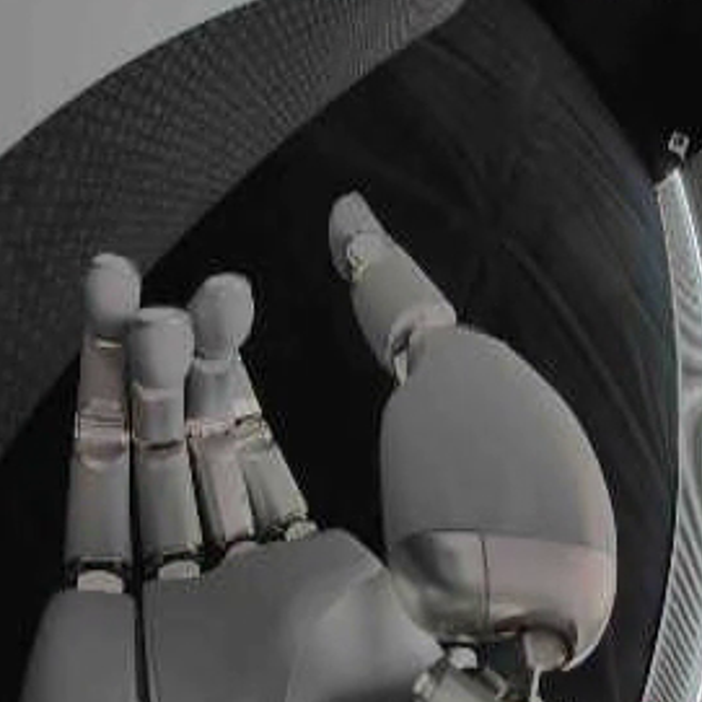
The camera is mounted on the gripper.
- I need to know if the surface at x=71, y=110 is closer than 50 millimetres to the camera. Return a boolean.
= false
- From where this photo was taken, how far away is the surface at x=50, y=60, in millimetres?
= 65
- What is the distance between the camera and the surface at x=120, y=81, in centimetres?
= 10.1
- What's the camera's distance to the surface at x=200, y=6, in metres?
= 0.108
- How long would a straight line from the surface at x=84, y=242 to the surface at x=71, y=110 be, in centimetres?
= 7.2
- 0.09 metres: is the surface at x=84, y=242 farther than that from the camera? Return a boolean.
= true
